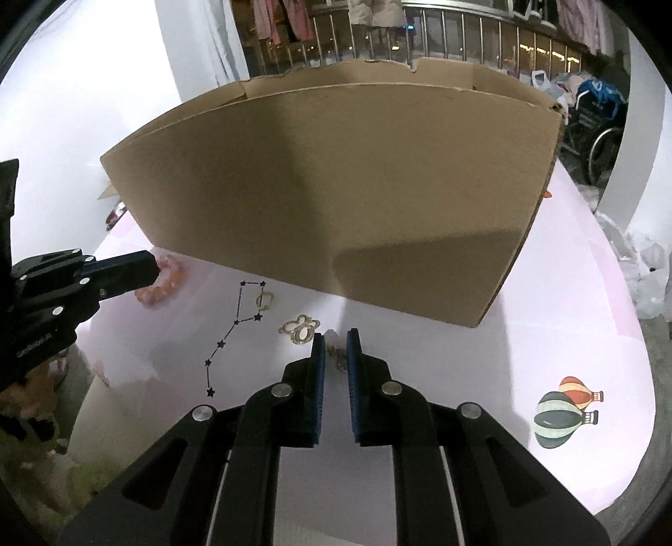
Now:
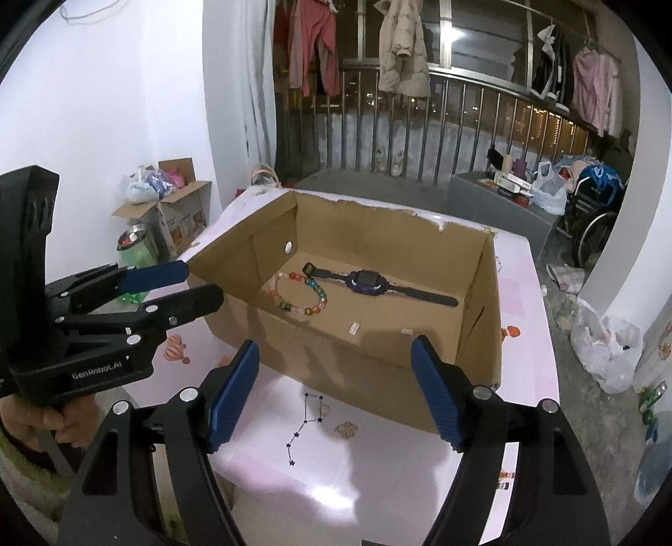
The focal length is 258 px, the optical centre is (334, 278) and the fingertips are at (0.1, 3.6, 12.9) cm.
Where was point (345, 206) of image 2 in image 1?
[296, 75]
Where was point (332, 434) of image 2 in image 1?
[274, 337]
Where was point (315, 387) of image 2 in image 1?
[257, 271]
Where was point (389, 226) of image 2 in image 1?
[351, 79]
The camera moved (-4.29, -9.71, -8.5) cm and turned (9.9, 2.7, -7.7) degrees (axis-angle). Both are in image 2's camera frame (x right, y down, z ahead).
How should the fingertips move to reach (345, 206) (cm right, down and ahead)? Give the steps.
In image 1: (296, 75)
Lens distortion: too large to triangulate
Depth: about 34.6 cm
Right of the camera: about 1.5 cm
Down from the camera: about -10.0 cm
Offset = (right, down, depth) - fingertips = (1.5, -10.0, 34.6) - (0.1, 3.6, 12.9) = (1.4, -13.6, 21.7) cm
Between the fingers? no
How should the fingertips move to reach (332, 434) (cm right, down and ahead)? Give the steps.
In image 1: (274, 337)
Lens distortion: significant, but it mostly cancels in the depth
With the camera's turn undone = (274, 337) rotated by (-9.9, -2.7, 7.7) degrees = (246, 377)
Shift in x = 246 - 332 = -86 px
Pixels from centre = 246 - 334 = -88 px
Depth = (focal length * move right - pixels from centre * move ahead) / shift = (258 * (-4.29) - (-88) * (-8.5)) / (-86) = (-1106.82 - 748) / (-86) = -1854.82 / (-86) = 21.6 cm
Right of the camera: about -0.2 cm
Down from the camera: about 15.0 cm
Offset = (right, down, depth) - fingertips = (-0.2, 15.0, 21.6) - (0.1, 3.6, 12.9) = (-0.3, 11.4, 8.7) cm
Between the fingers? no
